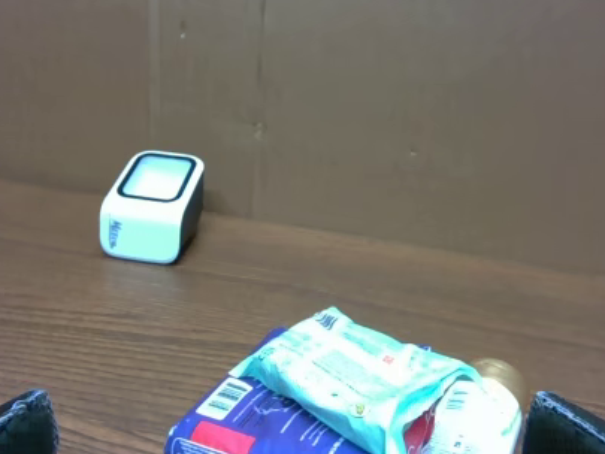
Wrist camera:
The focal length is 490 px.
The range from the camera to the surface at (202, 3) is 577 millimeters.
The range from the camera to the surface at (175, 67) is 610 millimeters.
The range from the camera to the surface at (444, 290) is 522 millimeters.
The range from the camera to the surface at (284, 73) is 587 millimeters.
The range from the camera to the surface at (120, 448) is 295 millimeters.
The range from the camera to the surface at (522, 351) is 432 millimeters.
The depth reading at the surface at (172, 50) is 603 millimeters.
